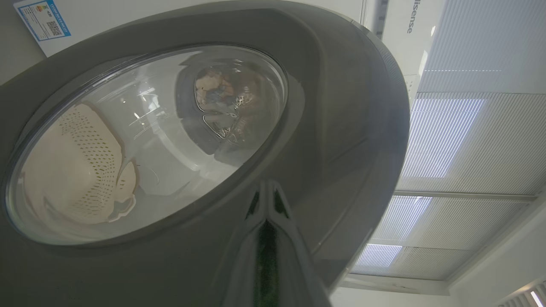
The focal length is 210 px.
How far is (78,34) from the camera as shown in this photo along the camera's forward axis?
0.415 m

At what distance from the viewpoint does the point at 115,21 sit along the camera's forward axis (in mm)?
384

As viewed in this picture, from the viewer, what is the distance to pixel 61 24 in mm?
405
